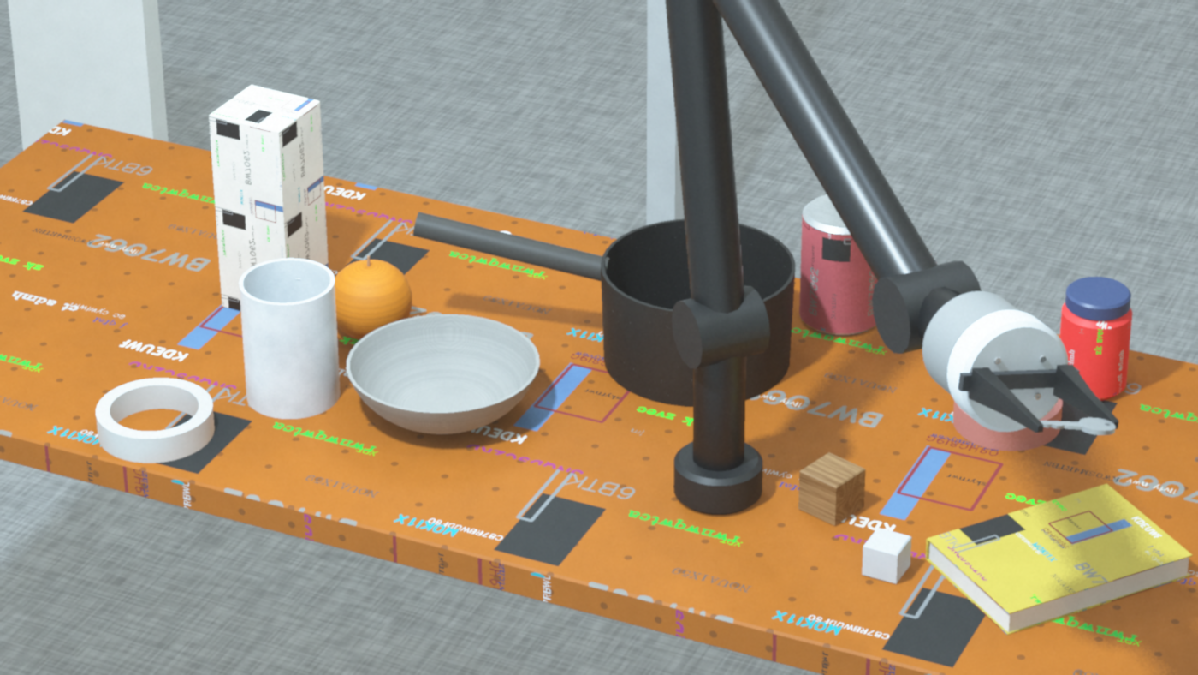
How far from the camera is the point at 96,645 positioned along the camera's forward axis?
3.882m

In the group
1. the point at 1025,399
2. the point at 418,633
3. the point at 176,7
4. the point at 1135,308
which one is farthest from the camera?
the point at 176,7

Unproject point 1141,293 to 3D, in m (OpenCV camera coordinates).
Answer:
(0.741, -0.060, 4.586)

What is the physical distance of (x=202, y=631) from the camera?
3.905m

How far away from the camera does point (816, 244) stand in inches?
116.60

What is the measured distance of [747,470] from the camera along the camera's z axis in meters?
2.745

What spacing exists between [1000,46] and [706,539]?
8.775 ft

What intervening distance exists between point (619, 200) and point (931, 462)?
2045mm

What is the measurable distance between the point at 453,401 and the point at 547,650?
101.9 centimetres

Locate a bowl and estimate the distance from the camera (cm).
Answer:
(442, 372), 293.4 cm

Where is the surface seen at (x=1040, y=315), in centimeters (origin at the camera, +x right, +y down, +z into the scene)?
(59.8, -3.0, 453.4)

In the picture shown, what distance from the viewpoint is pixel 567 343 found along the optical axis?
2994mm

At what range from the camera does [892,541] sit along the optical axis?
104.88 inches

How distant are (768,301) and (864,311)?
15.2cm

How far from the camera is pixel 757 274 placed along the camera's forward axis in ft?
9.821

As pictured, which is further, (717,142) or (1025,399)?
(717,142)

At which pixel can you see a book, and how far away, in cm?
[1058, 558], 265.8 cm

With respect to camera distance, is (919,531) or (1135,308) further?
(1135,308)

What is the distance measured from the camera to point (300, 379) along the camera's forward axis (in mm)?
2866
